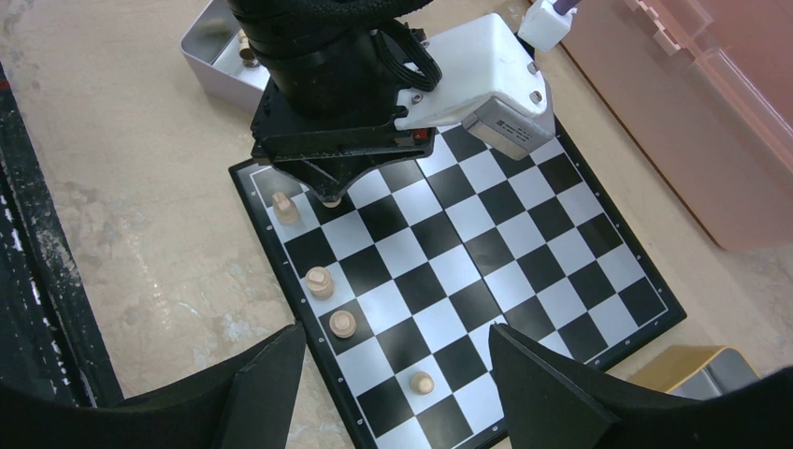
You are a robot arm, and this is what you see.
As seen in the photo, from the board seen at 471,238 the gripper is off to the left.
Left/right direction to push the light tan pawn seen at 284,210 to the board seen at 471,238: right.
